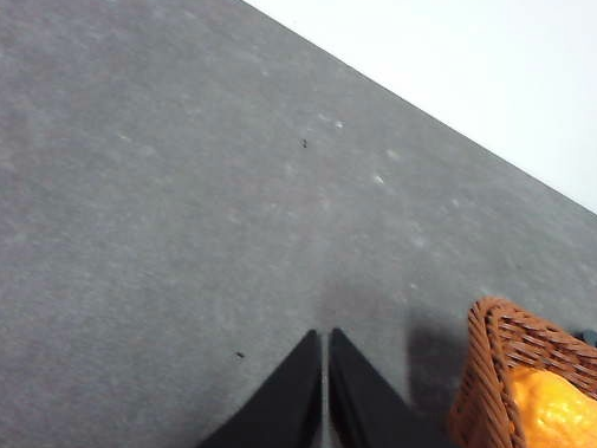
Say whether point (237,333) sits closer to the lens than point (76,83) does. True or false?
true

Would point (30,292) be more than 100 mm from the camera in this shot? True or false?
true

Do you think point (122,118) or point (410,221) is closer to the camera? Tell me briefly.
Between point (410,221) and point (122,118), the nearer to the camera turns out to be point (122,118).

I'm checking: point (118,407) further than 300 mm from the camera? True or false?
false

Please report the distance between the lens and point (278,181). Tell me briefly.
Point (278,181) has a depth from the camera of 410 mm.

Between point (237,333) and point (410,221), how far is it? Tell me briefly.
The distance from point (410,221) to point (237,333) is 241 mm.

